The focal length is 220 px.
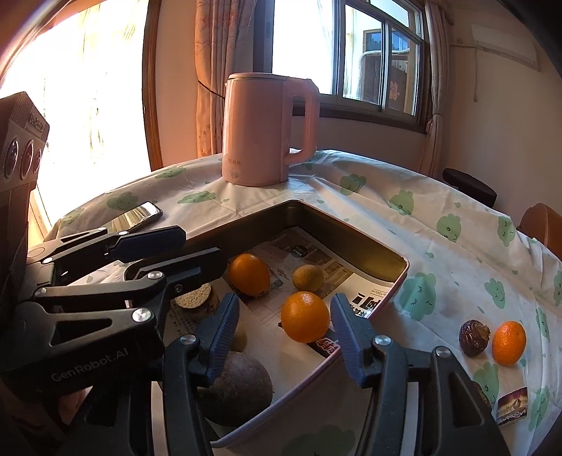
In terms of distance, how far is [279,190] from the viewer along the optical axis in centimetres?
37.6

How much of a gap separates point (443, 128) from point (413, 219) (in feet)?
7.50

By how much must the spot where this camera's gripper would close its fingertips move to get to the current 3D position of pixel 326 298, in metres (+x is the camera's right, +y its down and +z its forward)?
(0.038, 0.014, 0.058)

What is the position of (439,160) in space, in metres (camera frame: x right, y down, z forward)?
(1.733, -0.902, 1.801)

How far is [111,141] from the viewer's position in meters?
0.70

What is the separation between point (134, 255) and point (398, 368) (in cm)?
15.8

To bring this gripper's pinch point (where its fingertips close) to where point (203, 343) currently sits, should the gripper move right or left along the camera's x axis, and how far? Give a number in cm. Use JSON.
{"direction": "left", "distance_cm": 3.2}

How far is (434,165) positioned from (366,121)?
3.419 feet

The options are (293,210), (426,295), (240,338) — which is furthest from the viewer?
(293,210)

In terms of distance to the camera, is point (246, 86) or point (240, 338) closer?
point (240, 338)

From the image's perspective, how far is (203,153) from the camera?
89.1 cm

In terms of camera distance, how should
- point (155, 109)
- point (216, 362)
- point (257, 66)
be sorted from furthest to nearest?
1. point (257, 66)
2. point (155, 109)
3. point (216, 362)

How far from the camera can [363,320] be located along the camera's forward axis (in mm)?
89

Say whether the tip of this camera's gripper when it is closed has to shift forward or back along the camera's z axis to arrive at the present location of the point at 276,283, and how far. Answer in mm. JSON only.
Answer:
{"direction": "forward", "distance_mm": 71}

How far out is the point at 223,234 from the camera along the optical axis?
0.656 ft

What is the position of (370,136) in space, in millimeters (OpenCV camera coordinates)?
(650, -790, 1389)

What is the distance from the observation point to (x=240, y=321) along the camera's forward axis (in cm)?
16.5

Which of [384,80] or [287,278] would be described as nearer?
[287,278]

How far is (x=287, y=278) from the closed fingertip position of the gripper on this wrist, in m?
0.08

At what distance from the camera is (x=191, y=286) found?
0.319 ft

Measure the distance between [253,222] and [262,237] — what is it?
0.03 meters

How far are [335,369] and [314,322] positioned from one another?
0.04 m

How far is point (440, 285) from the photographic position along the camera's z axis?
0.625ft

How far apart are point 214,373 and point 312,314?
0.09m

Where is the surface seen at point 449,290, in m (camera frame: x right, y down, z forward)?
(0.186, 0.055, 0.185)

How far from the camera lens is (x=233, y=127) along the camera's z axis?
340 mm

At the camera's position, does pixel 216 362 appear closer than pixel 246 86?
Yes
